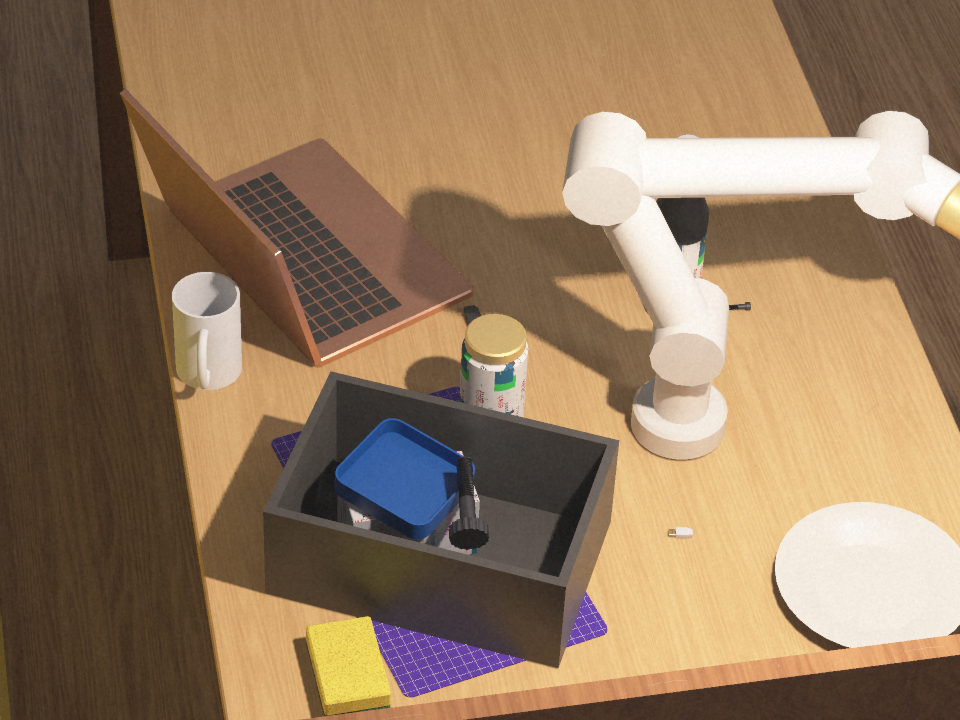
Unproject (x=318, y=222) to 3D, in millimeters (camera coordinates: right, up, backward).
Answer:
(-181, 154, -3089)

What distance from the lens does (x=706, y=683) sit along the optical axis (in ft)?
6.943

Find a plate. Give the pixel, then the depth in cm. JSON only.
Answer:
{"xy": [870, 575], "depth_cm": 276.0}

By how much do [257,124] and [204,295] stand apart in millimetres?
379

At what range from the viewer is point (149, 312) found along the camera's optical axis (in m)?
4.125

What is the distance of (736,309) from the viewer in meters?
3.033

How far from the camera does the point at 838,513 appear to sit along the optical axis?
2799mm

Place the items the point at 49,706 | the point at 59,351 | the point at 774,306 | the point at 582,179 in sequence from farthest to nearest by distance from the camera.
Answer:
the point at 59,351 > the point at 49,706 > the point at 774,306 > the point at 582,179

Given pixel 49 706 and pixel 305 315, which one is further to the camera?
pixel 49 706

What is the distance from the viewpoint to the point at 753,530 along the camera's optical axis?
2.802 metres

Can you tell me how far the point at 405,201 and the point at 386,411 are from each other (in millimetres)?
435

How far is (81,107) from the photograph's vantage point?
14.621 feet

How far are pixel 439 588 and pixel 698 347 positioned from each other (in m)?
0.368

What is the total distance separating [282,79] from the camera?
3.287 meters

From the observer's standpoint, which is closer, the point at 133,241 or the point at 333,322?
the point at 333,322

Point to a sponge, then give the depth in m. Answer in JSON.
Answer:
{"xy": [347, 666], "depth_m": 2.624}

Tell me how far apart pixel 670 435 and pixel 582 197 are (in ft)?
1.070

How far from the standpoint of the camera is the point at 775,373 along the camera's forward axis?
296.4 centimetres

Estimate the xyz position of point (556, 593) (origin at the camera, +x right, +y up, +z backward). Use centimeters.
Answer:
(7.2, -21.9, -258.9)
